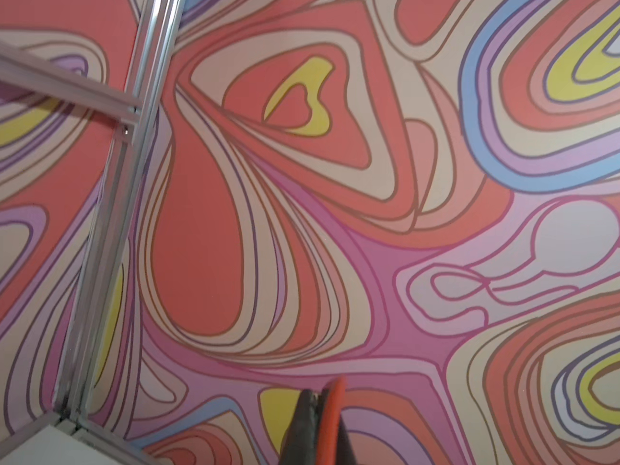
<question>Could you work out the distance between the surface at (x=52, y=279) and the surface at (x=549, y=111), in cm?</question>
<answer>66.1 cm</answer>
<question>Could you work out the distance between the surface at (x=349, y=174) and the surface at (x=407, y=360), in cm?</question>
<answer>24.2 cm</answer>
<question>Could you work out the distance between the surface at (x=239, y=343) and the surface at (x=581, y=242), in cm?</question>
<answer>45.6 cm</answer>
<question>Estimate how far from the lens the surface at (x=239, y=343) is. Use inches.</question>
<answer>18.8 in</answer>
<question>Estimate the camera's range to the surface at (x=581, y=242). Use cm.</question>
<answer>37.1 cm</answer>
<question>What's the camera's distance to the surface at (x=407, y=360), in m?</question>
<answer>0.427 m</answer>
